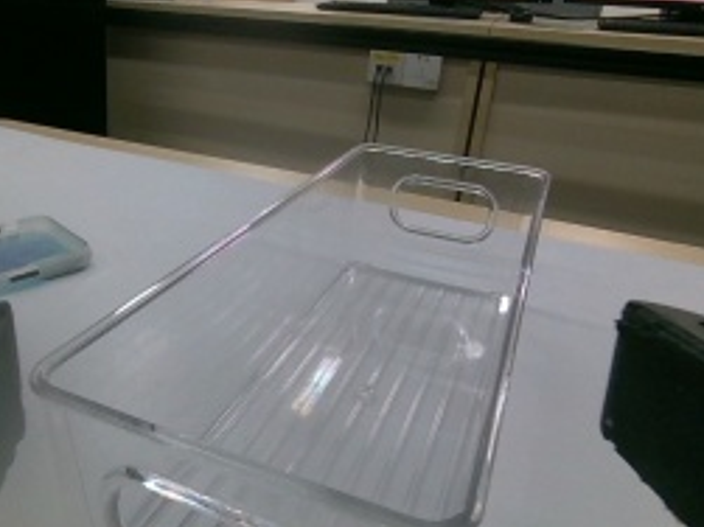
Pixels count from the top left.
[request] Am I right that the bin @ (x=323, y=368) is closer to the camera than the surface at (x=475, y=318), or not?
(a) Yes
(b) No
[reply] a
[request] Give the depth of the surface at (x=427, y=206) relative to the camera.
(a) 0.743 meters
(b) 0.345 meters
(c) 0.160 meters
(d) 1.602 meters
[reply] b
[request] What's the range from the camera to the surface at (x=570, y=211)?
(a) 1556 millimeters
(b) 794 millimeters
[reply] a
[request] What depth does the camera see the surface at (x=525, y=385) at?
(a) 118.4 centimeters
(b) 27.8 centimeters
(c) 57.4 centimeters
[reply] b
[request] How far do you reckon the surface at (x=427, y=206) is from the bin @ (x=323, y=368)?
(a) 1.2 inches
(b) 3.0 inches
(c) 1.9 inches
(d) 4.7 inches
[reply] d
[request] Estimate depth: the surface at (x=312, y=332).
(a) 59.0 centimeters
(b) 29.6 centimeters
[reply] b
